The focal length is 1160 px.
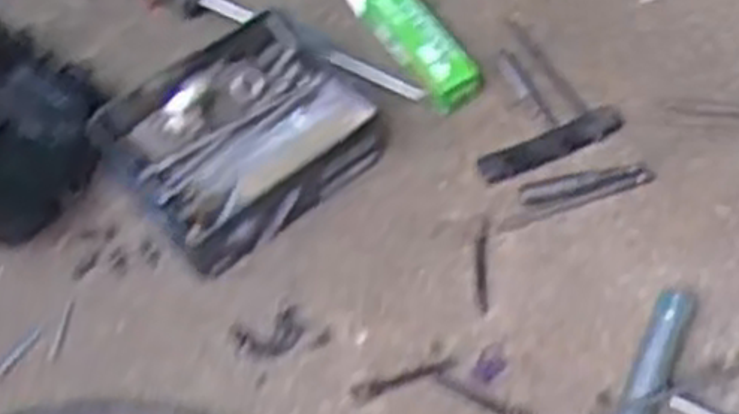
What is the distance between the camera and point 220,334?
2.014 ft

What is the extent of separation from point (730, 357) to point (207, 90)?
31.7cm

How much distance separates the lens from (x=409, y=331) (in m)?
0.617

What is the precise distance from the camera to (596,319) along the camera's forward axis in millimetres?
614

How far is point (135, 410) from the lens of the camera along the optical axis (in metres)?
0.589

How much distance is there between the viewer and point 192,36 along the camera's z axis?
2.357 feet

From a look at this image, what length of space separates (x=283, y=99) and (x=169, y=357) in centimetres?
15.2

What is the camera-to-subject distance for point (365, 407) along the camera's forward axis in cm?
59.2

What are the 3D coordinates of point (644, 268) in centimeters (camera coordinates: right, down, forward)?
(14.9, 3.4, 62.4)

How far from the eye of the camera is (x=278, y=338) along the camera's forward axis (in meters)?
0.610

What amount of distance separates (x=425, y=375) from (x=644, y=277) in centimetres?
13.1

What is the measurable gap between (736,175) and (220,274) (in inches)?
12.03

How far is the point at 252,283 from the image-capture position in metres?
0.630

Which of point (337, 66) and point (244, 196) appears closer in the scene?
point (244, 196)

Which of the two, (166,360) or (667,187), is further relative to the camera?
(667,187)

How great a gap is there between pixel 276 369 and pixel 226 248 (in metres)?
0.068

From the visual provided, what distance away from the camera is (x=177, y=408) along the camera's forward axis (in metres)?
0.591

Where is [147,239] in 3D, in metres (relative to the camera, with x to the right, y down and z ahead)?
(-0.119, 0.018, 0.639)

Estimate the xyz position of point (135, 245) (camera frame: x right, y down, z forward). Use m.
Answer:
(-0.125, 0.021, 0.638)

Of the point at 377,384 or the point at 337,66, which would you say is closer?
the point at 377,384

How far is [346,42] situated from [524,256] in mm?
190
